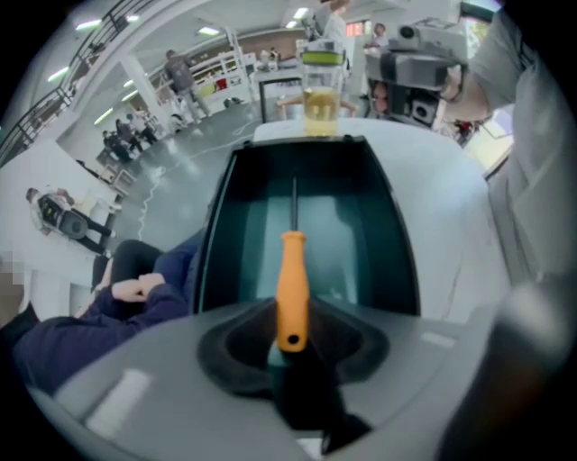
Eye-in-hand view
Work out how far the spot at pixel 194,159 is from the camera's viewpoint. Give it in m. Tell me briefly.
Roughly 1.46 metres.
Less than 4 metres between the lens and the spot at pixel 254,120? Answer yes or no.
Yes
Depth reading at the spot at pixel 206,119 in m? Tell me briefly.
Maybe 2.01 metres.
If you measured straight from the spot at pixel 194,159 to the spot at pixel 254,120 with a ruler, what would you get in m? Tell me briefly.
Straight line: 1.02 metres.
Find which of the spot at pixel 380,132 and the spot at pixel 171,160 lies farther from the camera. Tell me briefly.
The spot at pixel 171,160, I'd say.
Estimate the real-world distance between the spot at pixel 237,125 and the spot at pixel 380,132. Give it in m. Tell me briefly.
Straight line: 2.16 metres.
